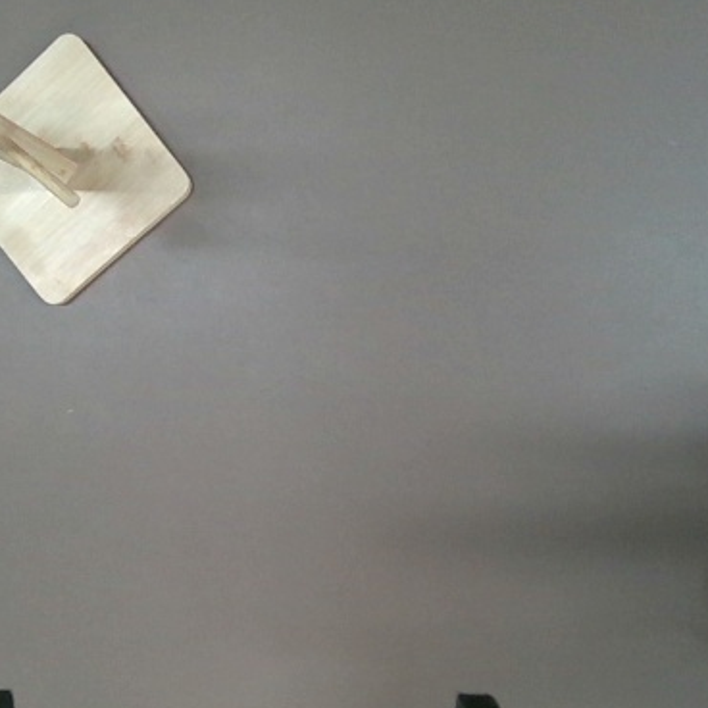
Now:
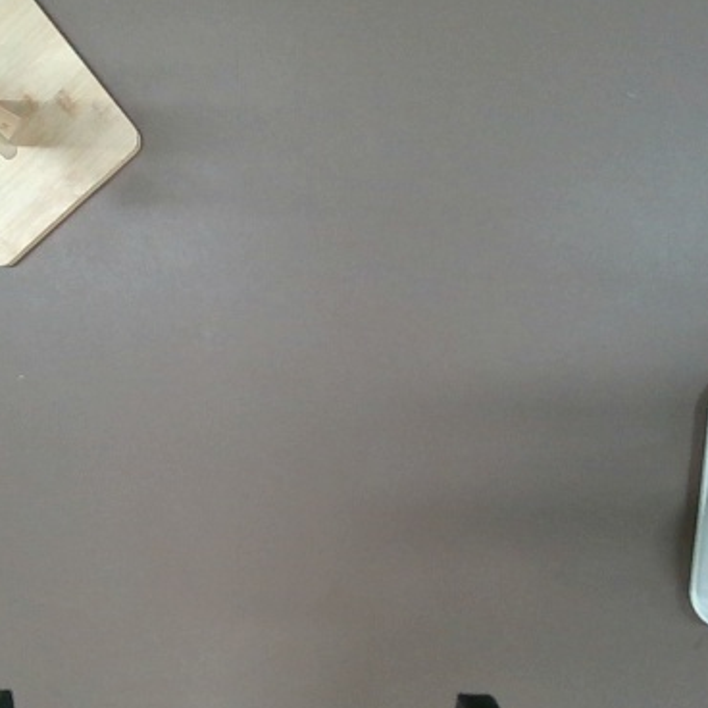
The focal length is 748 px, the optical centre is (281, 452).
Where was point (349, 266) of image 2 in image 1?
[391, 307]
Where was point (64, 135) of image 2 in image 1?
[118, 180]
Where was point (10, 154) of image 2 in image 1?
[73, 203]
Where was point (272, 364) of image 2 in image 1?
[314, 401]
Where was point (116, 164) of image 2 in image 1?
[167, 208]
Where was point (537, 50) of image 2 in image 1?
[579, 100]
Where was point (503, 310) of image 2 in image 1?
[543, 351]
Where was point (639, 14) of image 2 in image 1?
[680, 65]
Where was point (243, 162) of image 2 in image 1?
[289, 206]
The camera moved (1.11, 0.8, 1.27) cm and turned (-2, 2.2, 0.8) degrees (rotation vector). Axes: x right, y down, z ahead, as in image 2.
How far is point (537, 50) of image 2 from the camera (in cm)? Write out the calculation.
In image 1: (579, 100)
Lens distortion: small
Corrected for the turn = (579, 100) rotated by (2, -2.2, -0.8) degrees = (546, 69)
Parallax in y = 69 − 50 = 19 px
Pixels from centre = 69 − 452 = -383 px
Depth = (focal length × move down − pixels from centre × move ahead) / parallax = (748 × 0.8 − (-383) × 1.27) / 19 = (598.4 − (-486.41)) / 19 = 1084.81 / 19 = 57.1 cm
